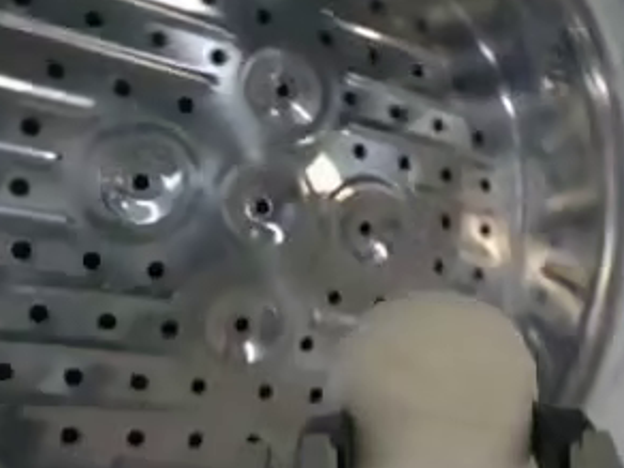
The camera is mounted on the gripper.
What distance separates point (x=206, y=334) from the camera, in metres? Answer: 0.309 m.
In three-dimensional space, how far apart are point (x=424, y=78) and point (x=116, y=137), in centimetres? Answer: Roughly 14.8 cm in a straight line.
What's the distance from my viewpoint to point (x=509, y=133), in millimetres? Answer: Roughly 362 mm.
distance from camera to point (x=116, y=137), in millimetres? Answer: Roughly 293 mm from the viewpoint.
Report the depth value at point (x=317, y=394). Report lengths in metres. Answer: Looks like 0.328 m.
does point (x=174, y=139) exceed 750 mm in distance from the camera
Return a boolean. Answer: false
